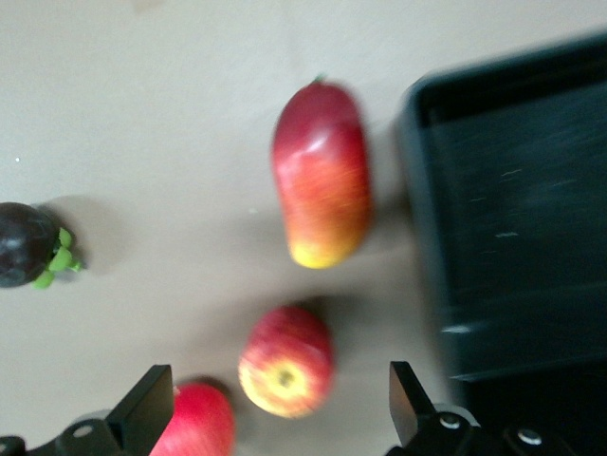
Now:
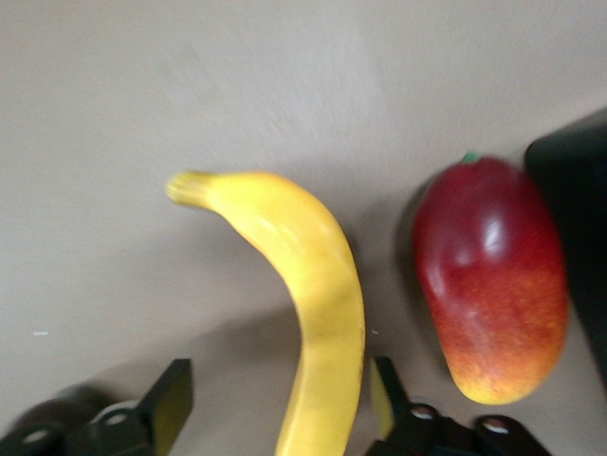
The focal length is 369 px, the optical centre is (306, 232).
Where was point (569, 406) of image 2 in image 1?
[392, 301]
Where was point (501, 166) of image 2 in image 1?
[336, 87]
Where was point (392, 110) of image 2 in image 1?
[290, 41]
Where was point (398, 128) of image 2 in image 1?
[293, 56]
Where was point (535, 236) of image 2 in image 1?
[341, 137]
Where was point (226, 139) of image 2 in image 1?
[166, 40]
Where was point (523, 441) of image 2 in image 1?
on the gripper
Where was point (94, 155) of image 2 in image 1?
[71, 33]
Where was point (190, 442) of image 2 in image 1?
[111, 265]
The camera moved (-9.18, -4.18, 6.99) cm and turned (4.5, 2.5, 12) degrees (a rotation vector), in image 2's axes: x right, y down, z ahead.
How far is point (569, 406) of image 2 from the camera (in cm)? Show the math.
In image 1: (392, 301)
Lens distortion: small
Corrected for the turn = (392, 301) rotated by (-4.5, -2.5, -12) degrees = (392, 312)
Shift in x = 392 - 569 = -177 px
Pixels from centre = 392 - 306 = 86 px
Depth = (focal length * move right - pixels from centre * move ahead) / shift = (369 * (-9.18) - 86 * 6.99) / (-177) = (-3387.42 - 601.14) / (-177) = -3988.56 / (-177) = 22.5 cm
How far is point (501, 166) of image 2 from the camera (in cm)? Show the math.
In image 1: (336, 87)
Lens distortion: small
Corrected for the turn = (336, 87) rotated by (-4.5, -2.5, -12) degrees = (292, 118)
Shift in x = 292 - 501 = -209 px
Pixels from centre = 292 - 306 = -14 px
Depth = (focal length * move right - pixels from centre * move ahead) / shift = (369 * (-9.18) - (-14) * 6.99) / (-209) = (-3387.42 - (-97.86)) / (-209) = -3289.56 / (-209) = 15.7 cm
